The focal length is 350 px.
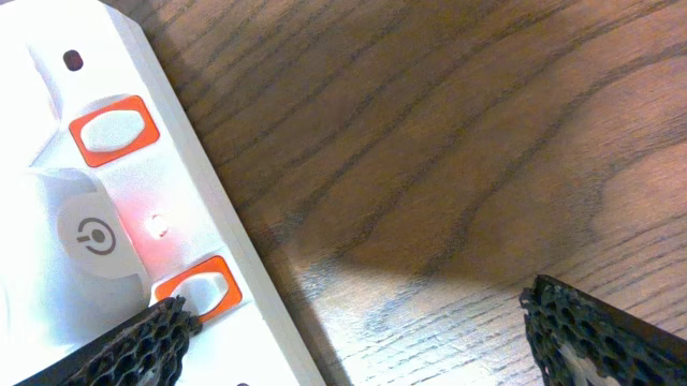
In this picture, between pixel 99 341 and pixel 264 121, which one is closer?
pixel 99 341

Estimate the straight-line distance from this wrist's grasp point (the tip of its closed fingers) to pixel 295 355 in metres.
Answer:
0.03

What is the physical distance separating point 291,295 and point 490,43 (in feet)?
0.34

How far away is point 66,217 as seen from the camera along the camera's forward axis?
0.07 meters

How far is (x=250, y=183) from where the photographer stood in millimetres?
118

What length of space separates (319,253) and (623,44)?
111 mm

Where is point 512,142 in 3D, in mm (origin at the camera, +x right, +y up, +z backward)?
(53, 15, -107)

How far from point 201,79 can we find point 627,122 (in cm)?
13.5

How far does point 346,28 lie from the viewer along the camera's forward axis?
0.11 metres

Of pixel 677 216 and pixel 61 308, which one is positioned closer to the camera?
pixel 61 308

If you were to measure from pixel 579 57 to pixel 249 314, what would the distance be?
125mm

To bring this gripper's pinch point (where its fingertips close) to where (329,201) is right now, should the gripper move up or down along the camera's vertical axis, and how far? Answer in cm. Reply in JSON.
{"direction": "up", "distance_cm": 3.2}

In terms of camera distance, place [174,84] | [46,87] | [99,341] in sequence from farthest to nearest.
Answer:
[174,84], [46,87], [99,341]

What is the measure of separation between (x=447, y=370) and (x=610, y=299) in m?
0.05

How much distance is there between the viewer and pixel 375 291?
0.11 m

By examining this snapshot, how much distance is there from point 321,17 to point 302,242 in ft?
0.24

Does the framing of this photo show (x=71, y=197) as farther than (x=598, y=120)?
No

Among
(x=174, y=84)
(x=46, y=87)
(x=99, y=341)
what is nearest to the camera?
(x=99, y=341)

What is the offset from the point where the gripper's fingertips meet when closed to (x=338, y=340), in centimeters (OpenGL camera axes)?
(0.0, -1.5, -2.1)

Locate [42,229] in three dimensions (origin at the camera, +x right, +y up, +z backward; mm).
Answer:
(-62, -8, -72)

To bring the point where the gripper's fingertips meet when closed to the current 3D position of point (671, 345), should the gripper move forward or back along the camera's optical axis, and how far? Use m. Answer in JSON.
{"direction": "back", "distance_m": 0.037}

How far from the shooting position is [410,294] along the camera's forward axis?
4.40 inches

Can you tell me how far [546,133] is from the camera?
10.6 centimetres

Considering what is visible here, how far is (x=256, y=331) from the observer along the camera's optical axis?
10.2cm

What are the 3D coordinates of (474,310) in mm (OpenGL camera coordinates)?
(42, -38, -109)

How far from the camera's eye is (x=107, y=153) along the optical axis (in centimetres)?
9.9

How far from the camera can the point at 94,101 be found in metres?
0.10
